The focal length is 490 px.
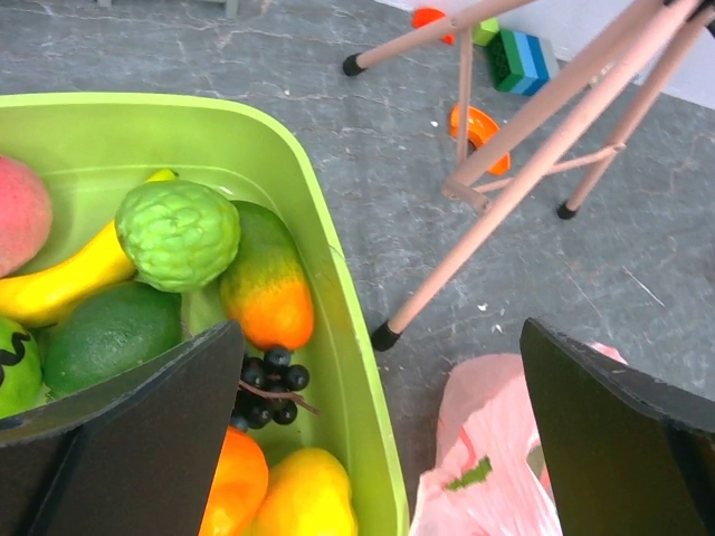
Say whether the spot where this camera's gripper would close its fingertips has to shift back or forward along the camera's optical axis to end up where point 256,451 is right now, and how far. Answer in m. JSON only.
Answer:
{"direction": "forward", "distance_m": 0.137}

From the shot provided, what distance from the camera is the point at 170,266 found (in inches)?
11.48

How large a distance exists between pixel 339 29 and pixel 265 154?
0.220 m

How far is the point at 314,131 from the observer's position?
1.508 feet

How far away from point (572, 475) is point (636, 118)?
0.339 meters

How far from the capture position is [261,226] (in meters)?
0.354

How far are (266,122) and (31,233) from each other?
165 mm

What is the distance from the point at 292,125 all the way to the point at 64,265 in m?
0.226

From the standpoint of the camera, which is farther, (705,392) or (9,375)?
(705,392)

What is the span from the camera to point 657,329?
0.529 metres

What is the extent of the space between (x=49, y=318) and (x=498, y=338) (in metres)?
0.358

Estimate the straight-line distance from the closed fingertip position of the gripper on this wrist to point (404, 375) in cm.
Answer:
27.4

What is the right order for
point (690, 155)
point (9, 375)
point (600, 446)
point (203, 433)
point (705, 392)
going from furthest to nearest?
point (690, 155) > point (705, 392) > point (9, 375) > point (203, 433) > point (600, 446)

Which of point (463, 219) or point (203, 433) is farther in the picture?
point (463, 219)

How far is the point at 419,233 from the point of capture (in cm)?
46.2

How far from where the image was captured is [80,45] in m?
0.410

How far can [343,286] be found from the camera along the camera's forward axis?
0.331 metres

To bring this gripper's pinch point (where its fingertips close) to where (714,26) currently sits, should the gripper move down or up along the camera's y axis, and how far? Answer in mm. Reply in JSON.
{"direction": "up", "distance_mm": 141}

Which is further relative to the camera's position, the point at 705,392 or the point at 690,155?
the point at 690,155

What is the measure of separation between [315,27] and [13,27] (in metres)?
0.257

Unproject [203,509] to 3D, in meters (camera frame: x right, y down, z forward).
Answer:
(-0.037, 0.059, 0.119)

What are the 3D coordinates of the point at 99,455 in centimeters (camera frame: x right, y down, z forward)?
(-4.0, 2.9, 7.7)

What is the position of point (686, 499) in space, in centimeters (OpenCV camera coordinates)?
(4.6, 3.3, 6.5)

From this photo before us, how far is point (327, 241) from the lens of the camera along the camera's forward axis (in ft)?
1.109

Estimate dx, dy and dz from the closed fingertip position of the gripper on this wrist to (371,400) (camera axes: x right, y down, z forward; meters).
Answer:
(0.002, 0.067, 0.165)

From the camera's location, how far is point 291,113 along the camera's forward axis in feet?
1.499

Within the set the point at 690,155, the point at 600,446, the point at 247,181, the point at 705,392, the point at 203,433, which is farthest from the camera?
the point at 690,155
